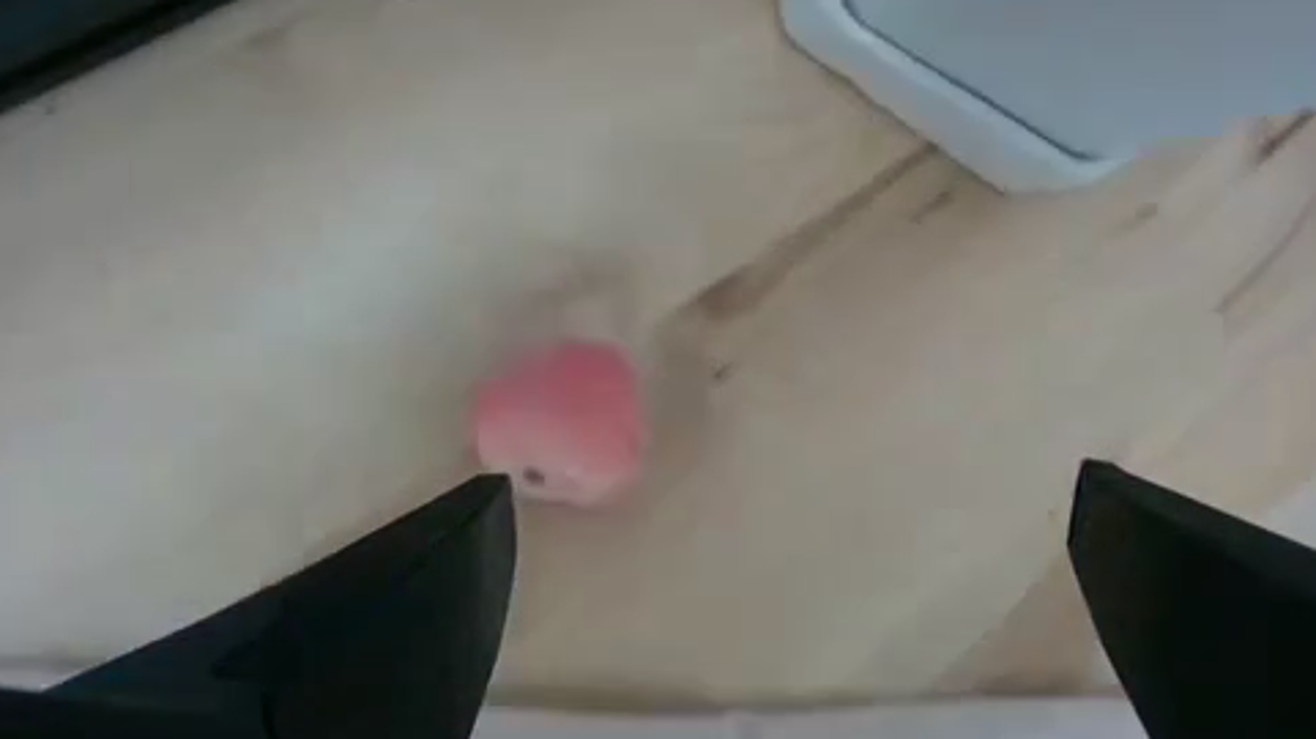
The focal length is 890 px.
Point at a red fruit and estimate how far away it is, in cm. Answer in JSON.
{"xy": [562, 431], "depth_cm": 15.8}
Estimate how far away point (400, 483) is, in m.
0.174
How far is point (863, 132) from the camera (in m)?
0.202
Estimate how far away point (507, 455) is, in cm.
16.2
